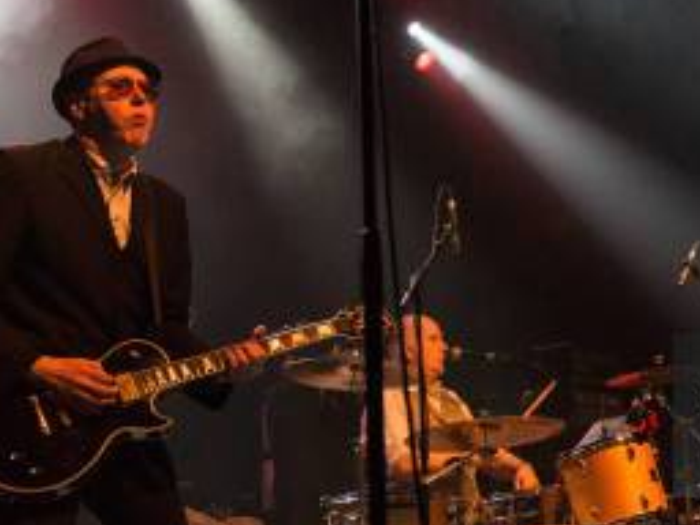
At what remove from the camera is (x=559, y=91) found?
34.3 ft

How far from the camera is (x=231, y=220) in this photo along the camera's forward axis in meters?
8.75

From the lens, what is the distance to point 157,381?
3405 mm

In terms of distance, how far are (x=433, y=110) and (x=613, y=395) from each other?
313 cm

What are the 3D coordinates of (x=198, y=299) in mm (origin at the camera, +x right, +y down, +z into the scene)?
(-1094, 268, 8705)

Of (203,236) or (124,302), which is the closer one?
(124,302)

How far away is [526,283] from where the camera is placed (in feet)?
34.8

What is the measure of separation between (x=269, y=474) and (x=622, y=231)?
4907 mm

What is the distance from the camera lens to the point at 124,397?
3340mm

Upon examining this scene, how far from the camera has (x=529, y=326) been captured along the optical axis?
10539 mm

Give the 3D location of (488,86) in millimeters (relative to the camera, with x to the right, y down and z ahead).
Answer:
(1249, -1597, 10247)

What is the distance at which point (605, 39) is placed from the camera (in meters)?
10.6

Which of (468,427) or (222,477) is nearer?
(468,427)

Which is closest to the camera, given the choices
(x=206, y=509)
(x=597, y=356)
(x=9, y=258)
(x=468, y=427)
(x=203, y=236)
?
(x=9, y=258)

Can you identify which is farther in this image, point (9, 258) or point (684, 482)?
point (684, 482)

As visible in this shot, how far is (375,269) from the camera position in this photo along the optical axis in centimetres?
290

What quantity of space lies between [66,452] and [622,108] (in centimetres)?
859

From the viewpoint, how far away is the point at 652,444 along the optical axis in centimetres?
606

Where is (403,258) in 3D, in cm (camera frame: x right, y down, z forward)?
(45, -3, 957)

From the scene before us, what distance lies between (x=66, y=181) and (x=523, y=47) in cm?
708

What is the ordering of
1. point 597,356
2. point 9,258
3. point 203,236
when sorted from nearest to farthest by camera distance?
point 9,258
point 203,236
point 597,356

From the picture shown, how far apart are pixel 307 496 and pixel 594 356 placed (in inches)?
149

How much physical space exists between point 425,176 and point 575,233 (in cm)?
198
